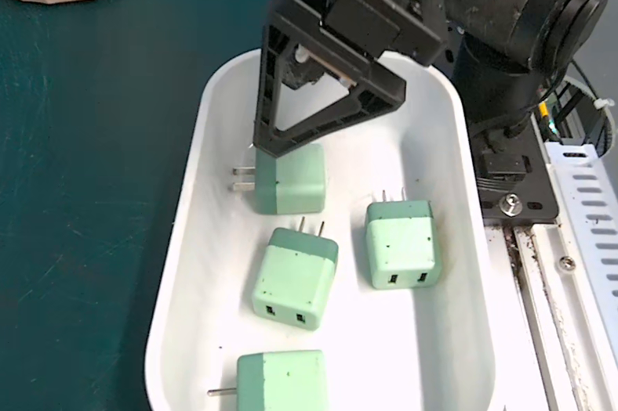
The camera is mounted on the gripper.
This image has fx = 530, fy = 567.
To pick up the green plug at (397, 222), how wide is it across, in mm? Roughly is fine. Answer in a sentence. -> The real-world width of the green plug at (397, 222) is close to 40 mm.
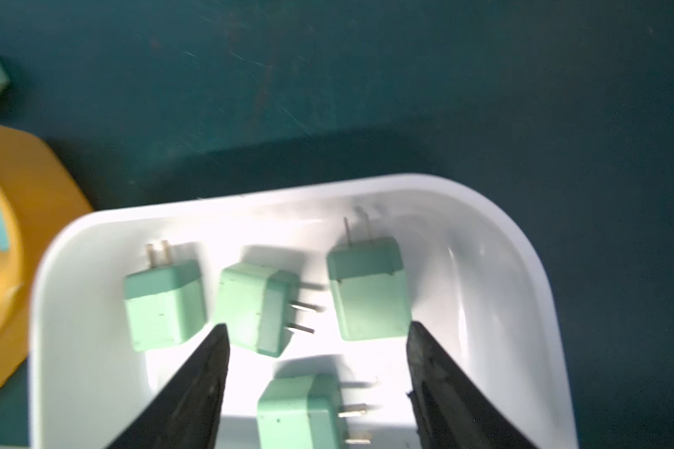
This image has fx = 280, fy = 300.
To pick up the mint green plug at (366, 265), how wide is it across, in mm? Roughly is fine. Answer in a sentence. -> The real-world width of the mint green plug at (366, 265) is close to 40 mm.
